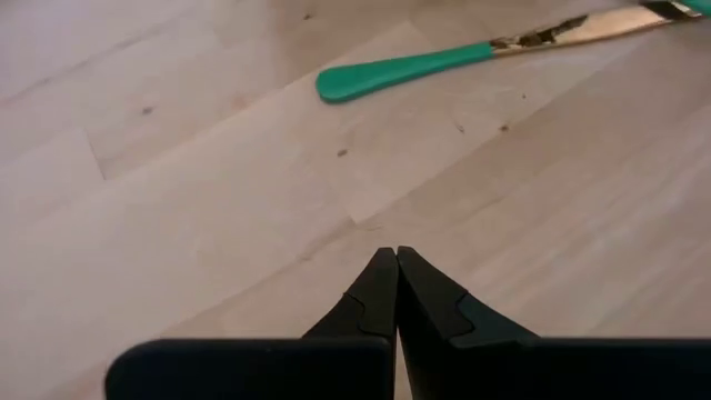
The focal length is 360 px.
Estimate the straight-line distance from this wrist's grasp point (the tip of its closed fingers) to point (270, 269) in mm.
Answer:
66

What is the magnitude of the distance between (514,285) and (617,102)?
0.119 m

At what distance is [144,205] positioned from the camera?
163 mm

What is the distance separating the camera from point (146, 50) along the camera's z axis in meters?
0.198

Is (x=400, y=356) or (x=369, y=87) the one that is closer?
(x=400, y=356)

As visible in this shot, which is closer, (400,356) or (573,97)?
(400,356)

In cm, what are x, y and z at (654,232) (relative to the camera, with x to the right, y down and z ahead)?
(13.5, 1.3, 16.3)

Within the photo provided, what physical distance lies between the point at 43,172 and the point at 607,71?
29.5 centimetres

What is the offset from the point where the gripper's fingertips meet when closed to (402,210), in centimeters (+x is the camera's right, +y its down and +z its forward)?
(1.0, -1.6, 5.6)

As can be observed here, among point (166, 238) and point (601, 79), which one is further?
point (601, 79)

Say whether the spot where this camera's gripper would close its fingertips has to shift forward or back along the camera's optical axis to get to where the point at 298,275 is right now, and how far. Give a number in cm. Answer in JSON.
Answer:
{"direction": "forward", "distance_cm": 4.4}

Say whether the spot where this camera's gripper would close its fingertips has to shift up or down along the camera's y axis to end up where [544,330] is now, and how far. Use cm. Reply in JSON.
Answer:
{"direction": "down", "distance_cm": 3.3}

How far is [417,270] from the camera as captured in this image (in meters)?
0.088

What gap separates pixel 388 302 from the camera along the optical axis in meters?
0.070

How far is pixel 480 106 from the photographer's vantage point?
18.7cm

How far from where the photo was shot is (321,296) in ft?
0.495

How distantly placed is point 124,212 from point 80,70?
0.307ft

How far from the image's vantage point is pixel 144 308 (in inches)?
5.80

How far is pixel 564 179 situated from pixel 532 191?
0.060 feet

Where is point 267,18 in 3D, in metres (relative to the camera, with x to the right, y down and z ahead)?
(-0.054, -0.109, 0.210)

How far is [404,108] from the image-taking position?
18.6 cm

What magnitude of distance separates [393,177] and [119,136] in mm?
137

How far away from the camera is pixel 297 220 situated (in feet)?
0.533

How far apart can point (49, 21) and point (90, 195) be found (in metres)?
0.123

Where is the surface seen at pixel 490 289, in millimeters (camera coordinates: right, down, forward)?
(56, 37, 153)
